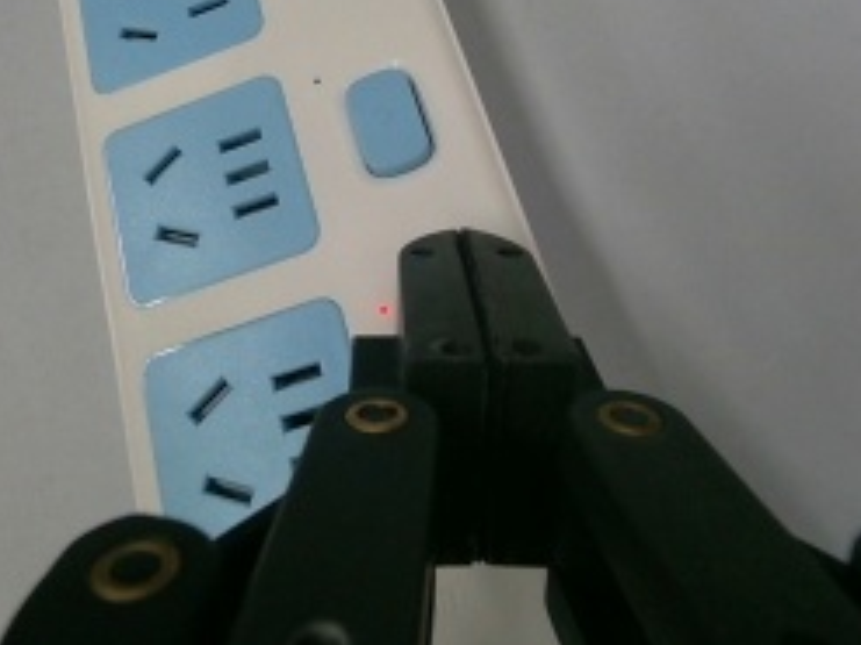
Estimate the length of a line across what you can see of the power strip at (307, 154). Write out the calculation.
Physical span ≈ 6.9 cm
Opposite edges: (95, 235), (477, 91)
Span in the image = sqrt((477 - 95)^2 + (235 - 91)^2) = 408 px
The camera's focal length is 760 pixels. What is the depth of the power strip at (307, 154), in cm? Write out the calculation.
Distance from the camera = focal length * physical span / span in the image = 760 * 6.9 / 408 = 12.9 cm
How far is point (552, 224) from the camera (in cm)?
14.3
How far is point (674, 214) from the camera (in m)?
0.138
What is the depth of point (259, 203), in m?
0.125
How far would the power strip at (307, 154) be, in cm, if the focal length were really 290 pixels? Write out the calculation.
Distance from the camera = focal length * physical span / span in the image = 290 * 6.9 / 408 = 4.9 cm
